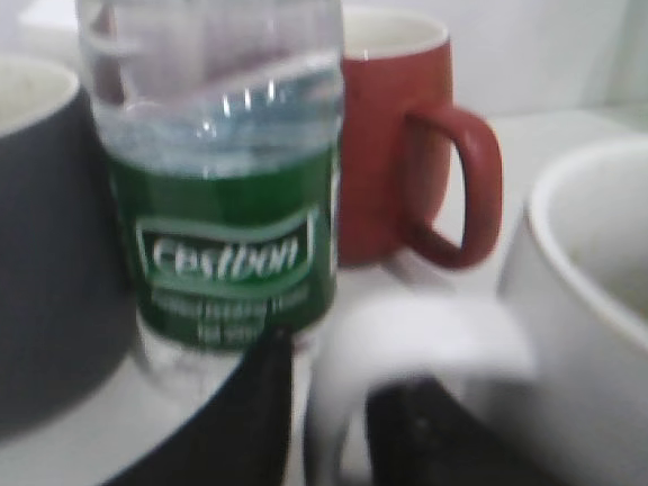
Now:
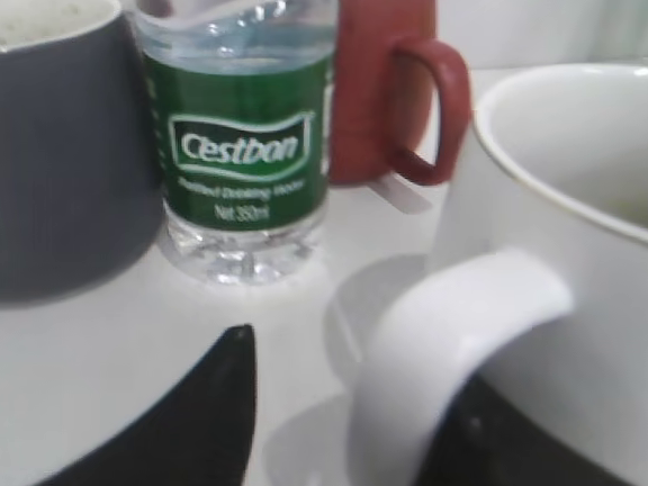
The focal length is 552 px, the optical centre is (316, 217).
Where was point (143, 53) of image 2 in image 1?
[103, 144]
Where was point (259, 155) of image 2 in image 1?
[251, 268]
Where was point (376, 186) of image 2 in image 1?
[389, 266]
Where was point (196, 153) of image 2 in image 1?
[171, 269]
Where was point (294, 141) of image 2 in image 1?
[294, 247]
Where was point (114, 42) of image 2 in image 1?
[68, 127]
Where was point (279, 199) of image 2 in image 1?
[277, 316]
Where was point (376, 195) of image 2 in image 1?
[390, 278]
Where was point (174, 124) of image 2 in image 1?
[143, 234]
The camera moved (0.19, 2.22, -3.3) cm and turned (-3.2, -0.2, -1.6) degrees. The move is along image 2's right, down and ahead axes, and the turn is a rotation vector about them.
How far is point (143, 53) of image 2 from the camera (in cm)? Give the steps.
Match in image 1: (103, 144)
Lens distortion: small
With the camera's turn undone = (103, 144) rotated by (3.2, 0.2, 1.6) degrees = (106, 107)
Shift in y = 107 - 53 = 54 px
Pixels from centre = 107 - 217 = -110 px
Depth = (focal length × move down - pixels from centre × move ahead) / shift = (552 × 2.22 - (-110) × (-3.3)) / 54 = (1225.44 - 363) / 54 = 862.44 / 54 = 16.0 cm
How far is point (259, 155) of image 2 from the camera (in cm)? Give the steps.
Match in image 1: (251, 268)
Lens distortion: small
With the camera's turn undone = (251, 268) rotated by (3.2, 0.2, 1.6) degrees = (252, 235)
Shift in y = 235 - 155 = 80 px
Pixels from centre = 235 - 217 = 18 px
Depth = (focal length × move down - pixels from centre × move ahead) / shift = (552 × 2.22 - 18 × (-3.3)) / 80 = (1225.44 - (-59.4)) / 80 = 1284.84 / 80 = 16.1 cm
